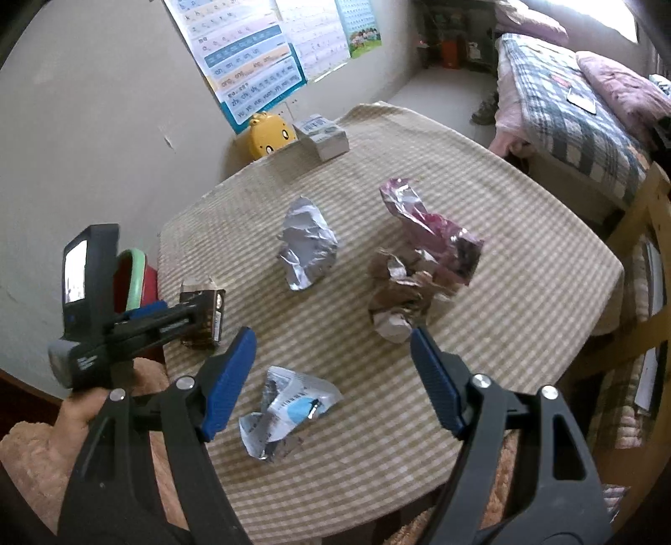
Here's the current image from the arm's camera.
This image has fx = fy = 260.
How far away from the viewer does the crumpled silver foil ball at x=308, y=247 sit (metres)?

Around 0.241 m.

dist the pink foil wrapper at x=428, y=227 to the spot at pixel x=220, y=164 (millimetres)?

Close to 683 mm.

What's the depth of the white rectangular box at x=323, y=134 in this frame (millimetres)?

Somewhere near 362 mm.

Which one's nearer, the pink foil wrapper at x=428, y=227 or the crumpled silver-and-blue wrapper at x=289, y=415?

The crumpled silver-and-blue wrapper, by the look of it.

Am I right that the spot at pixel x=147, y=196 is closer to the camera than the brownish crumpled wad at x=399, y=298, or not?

no

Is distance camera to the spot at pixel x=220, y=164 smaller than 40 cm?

no

